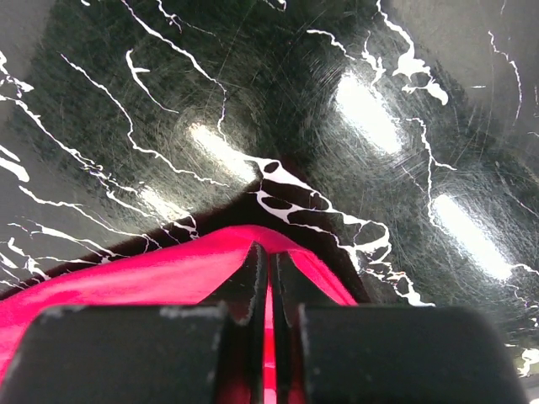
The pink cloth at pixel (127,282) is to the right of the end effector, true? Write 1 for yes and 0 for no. 0
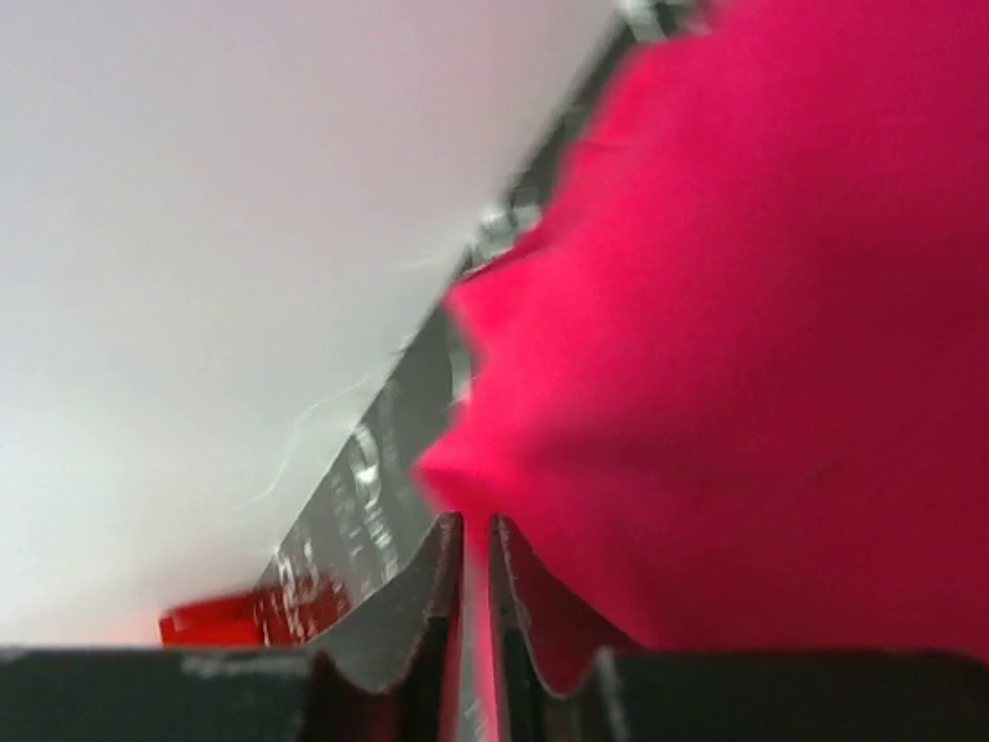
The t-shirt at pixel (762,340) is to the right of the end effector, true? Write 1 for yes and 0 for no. 1
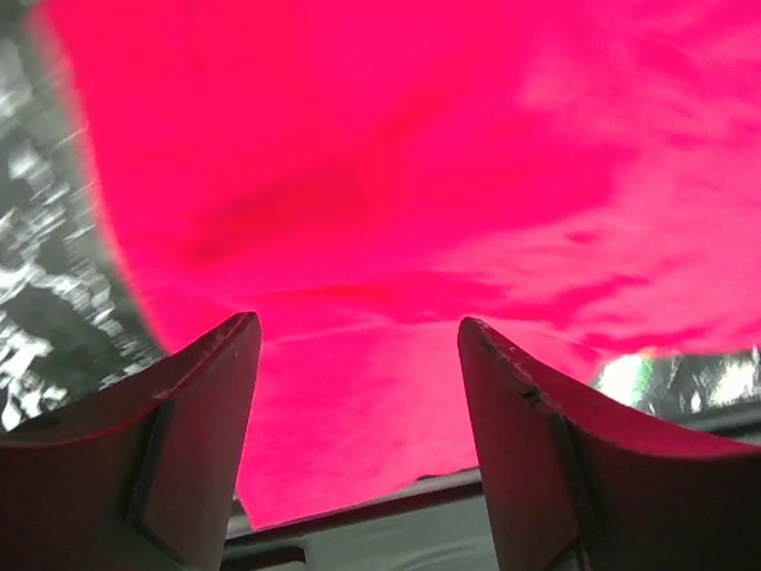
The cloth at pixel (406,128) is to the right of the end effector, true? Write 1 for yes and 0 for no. 1
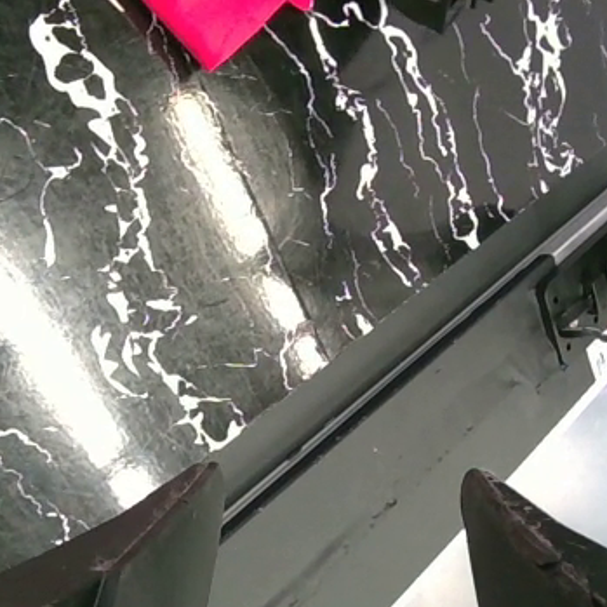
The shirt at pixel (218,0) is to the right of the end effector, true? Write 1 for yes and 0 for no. 0
